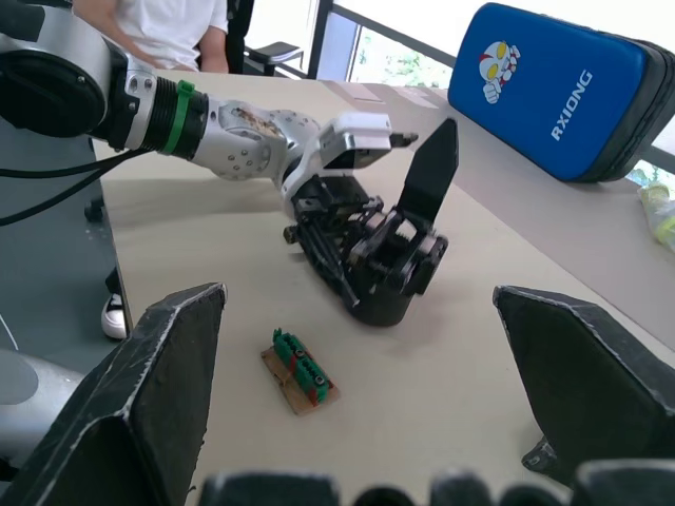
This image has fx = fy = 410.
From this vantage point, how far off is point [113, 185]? 36.8 cm
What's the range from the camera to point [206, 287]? 10.0 cm
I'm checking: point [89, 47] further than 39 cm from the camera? No
